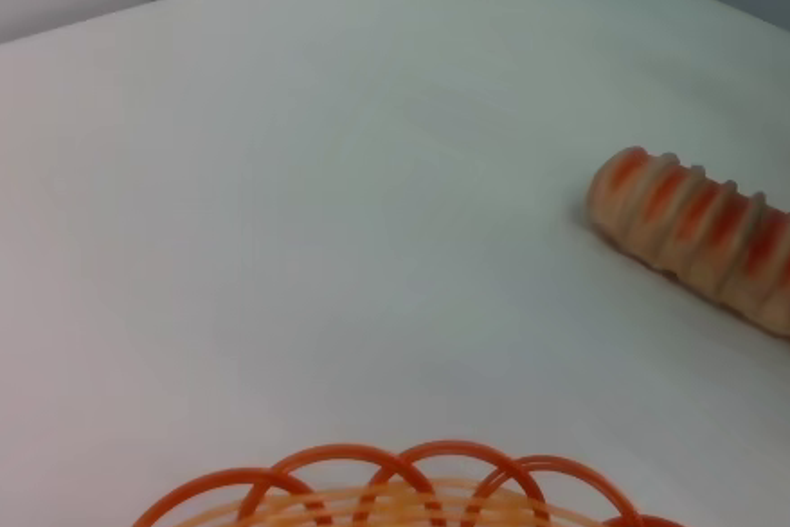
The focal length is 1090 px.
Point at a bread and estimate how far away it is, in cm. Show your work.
Position in the image: (735, 247)
Edge pixels: (721, 305), (770, 205)
Span in pixels = √((770 − 721)² + (305 − 205)²) = 111 px
True span ≈ 4.8 cm
Depth = focal length × true span / span in pixels = 1090 × 4.8 / 111 = 47.1 cm
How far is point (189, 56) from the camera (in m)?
0.527
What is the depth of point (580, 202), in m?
0.510
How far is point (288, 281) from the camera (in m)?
0.398
